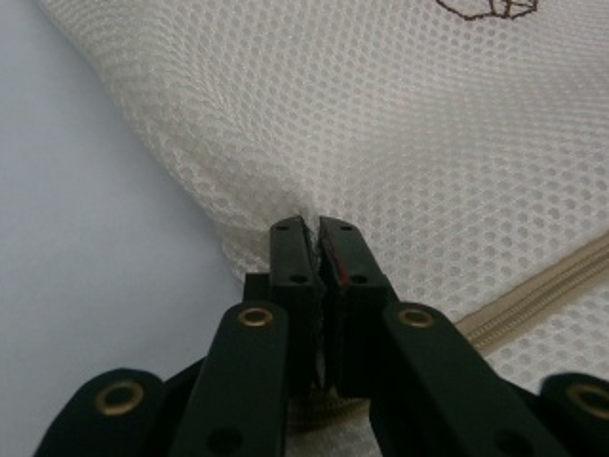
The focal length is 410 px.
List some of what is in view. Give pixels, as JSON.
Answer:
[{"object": "mesh", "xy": [286, 204]}]

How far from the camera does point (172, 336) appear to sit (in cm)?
12.8

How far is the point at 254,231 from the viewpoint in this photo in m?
0.122

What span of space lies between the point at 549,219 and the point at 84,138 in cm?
16.4

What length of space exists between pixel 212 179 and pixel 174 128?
2.1 centimetres

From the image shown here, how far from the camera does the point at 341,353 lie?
82mm

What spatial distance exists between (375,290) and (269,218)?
52 mm

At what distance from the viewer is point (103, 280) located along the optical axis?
13.4 cm

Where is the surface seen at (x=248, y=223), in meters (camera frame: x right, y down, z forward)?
(-0.017, -0.001, 0.123)

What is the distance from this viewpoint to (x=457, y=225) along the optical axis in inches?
5.19

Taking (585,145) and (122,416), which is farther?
(585,145)

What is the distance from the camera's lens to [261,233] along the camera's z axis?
0.122 meters

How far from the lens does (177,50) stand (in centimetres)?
15.0

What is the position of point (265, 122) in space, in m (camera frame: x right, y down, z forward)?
(-0.015, -0.041, 0.160)

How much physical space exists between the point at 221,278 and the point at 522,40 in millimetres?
171

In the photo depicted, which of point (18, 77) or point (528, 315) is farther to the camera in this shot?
point (18, 77)

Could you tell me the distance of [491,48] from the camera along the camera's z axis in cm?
18.8

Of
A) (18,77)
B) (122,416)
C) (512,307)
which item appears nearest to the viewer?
(122,416)
